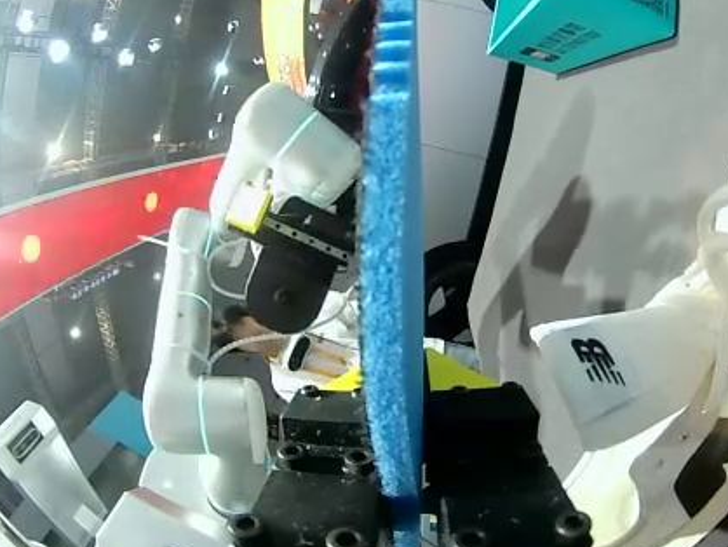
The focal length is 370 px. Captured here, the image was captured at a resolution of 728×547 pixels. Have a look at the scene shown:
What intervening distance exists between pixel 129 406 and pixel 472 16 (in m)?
3.97

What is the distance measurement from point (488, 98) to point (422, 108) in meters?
0.47

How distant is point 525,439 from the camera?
7.1cm

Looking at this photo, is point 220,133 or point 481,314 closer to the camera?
point 481,314

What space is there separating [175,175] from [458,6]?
4.30 m

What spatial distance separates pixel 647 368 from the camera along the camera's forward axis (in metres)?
0.10

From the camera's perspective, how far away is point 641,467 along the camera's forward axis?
4.13 inches

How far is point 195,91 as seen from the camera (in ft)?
15.24

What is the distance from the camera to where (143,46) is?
3.66 m

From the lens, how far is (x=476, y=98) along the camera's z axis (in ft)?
7.37

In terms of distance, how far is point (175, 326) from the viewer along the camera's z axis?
50.8 centimetres

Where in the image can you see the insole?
(397, 166)

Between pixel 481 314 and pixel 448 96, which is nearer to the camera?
pixel 481 314

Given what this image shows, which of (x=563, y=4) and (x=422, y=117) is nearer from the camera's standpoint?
(x=563, y=4)

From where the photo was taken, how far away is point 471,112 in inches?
90.06

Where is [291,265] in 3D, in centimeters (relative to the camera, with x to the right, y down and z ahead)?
(-5.8, -0.6, 29.5)

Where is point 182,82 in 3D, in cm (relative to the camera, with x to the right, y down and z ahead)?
(-277.0, -263.0, 441.2)

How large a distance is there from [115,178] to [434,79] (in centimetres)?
423.0
